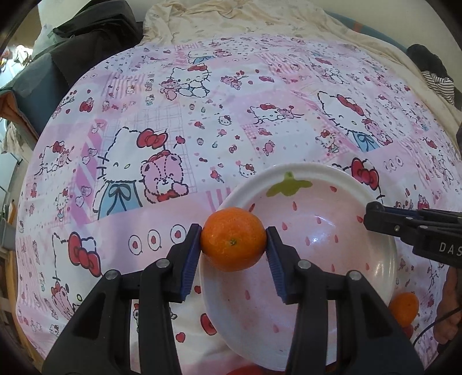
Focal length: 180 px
Query: does moving the plate seen at (315, 204) to the orange seen at (233, 236) mean bringing it closer to the camera or farther from the camera?
Result: Closer.
Query: With the orange seen at (233, 236) as the reference, is the plate seen at (315, 204) to its left or right in the image?
Result: Right.
Query: Would the orange seen at (233, 236) turn out too wide for fingers spreading to 60mm? Return a boolean.
Result: False
